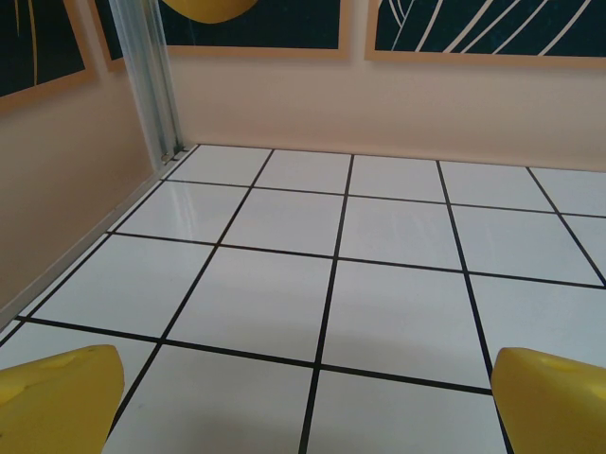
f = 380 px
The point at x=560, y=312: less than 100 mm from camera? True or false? false
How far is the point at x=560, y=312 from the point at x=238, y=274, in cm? Just about 22.6 cm.
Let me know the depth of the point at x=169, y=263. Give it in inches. Looks like 11.6 in.
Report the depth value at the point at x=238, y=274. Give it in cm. Around 28.5 cm.
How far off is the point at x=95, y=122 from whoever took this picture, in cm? Maybe 39.4 cm.
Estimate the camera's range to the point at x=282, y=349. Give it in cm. Roughly 22.9 cm.
